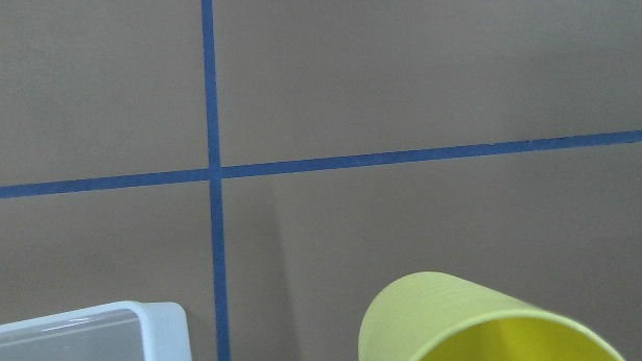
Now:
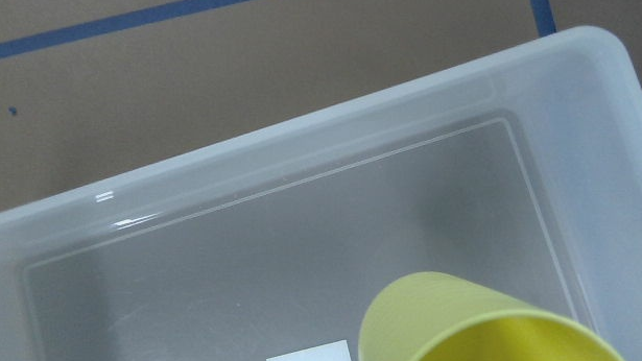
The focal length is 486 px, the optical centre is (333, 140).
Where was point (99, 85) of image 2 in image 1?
out of view
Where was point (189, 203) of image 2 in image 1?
out of view
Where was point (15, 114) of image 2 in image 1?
out of view
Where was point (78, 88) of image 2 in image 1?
out of view
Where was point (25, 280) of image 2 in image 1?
out of view
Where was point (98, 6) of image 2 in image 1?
out of view
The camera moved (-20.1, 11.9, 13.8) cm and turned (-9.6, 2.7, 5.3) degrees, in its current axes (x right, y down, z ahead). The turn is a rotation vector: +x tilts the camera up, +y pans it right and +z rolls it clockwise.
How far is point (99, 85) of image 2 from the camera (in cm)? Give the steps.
Match in image 1: out of view, so can't triangulate
Estimated depth ≈ 25.4 cm
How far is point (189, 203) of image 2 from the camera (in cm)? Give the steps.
Match in image 1: out of view, so can't triangulate
Estimated depth ≈ 25.4 cm
